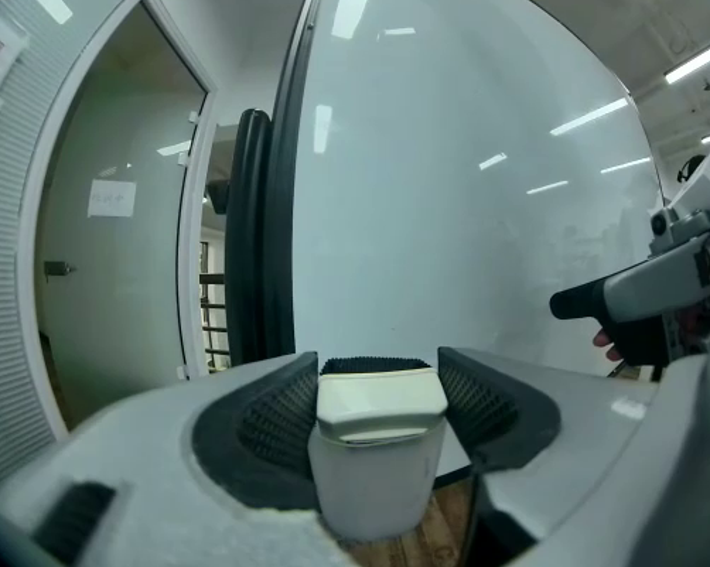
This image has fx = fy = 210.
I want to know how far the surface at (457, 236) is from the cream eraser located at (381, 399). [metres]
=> 0.120 metres
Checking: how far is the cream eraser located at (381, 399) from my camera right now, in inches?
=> 3.1 inches
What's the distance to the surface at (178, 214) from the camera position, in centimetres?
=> 114.6 centimetres
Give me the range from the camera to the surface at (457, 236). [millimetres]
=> 143 millimetres
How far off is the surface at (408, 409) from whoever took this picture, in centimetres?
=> 7.5 centimetres
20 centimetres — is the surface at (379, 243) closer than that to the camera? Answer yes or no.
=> yes
